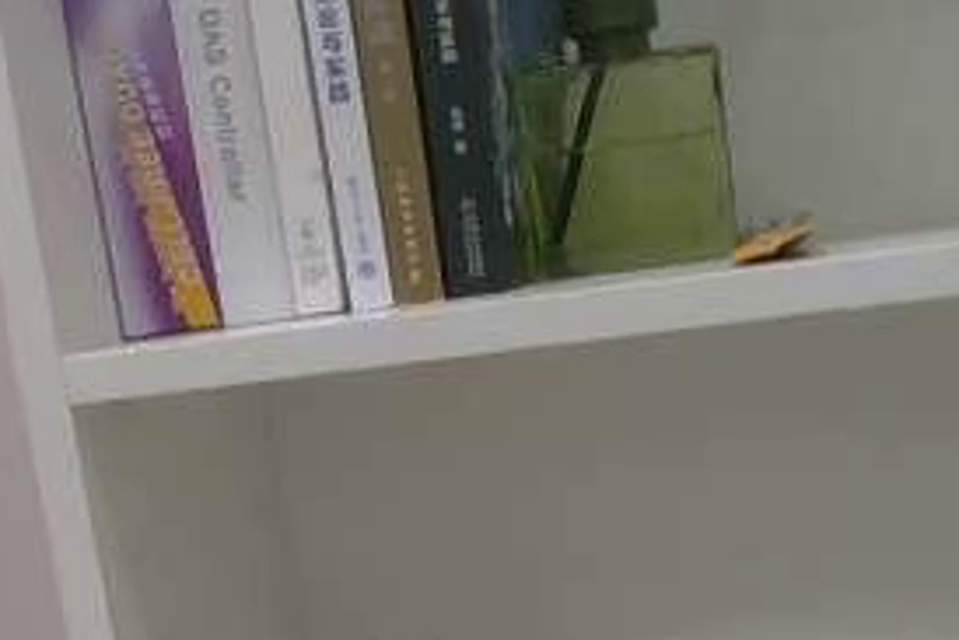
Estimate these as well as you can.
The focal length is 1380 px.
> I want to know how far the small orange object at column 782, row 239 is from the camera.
511 mm
